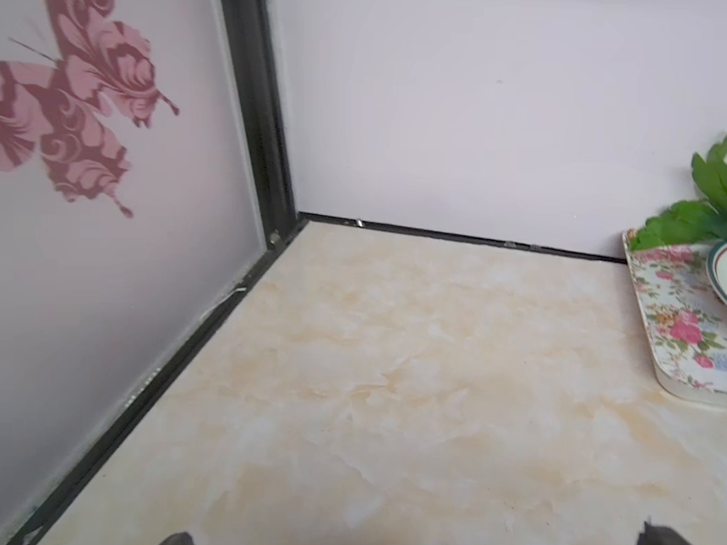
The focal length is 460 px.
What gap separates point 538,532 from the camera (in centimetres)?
22.2

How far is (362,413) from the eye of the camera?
0.29 m

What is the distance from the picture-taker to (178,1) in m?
0.40

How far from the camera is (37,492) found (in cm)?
29.5

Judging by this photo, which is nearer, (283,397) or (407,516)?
(407,516)

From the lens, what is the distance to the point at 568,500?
23.4 centimetres

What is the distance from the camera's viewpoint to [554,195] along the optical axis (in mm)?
453

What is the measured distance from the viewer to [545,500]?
0.770 feet

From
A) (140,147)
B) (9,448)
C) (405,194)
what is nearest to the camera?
(9,448)

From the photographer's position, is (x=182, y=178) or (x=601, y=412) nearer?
(x=601, y=412)

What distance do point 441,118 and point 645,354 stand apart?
0.906ft

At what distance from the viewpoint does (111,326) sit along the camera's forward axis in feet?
1.14

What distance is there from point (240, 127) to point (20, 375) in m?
0.28

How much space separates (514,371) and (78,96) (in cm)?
33.4

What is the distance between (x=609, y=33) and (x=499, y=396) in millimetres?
303

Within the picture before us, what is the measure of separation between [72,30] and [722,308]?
0.51 metres

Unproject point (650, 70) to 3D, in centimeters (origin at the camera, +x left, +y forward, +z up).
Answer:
(-24.8, 38.2, 16.2)

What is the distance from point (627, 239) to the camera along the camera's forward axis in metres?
0.42

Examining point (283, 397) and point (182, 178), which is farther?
point (182, 178)

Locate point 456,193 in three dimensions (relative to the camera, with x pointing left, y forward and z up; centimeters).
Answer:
(-10.1, 48.6, 7.7)

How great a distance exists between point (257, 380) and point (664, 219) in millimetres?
392

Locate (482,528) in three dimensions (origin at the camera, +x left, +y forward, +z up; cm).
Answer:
(-6.3, 22.6, -12.5)

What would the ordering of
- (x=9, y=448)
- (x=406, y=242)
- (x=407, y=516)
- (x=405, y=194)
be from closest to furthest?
(x=407, y=516), (x=9, y=448), (x=406, y=242), (x=405, y=194)
